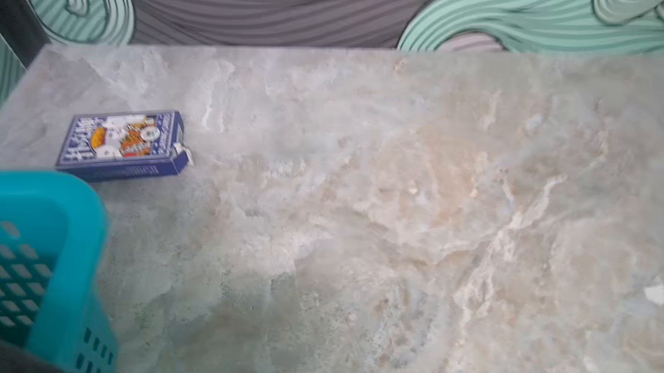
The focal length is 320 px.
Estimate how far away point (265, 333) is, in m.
0.208
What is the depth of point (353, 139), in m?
0.302
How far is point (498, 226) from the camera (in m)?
0.257
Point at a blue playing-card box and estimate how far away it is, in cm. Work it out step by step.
Pixel: (124, 140)
Edges: (61, 149), (183, 143)
Span in pixels = sqrt((183 - 61)**2 + (149 - 143)**2) = 122 px
Actual span ~ 9.9 cm
Distance = focal length * actual span / span in pixels = 320 * 9.9 / 122 = 26.0 cm
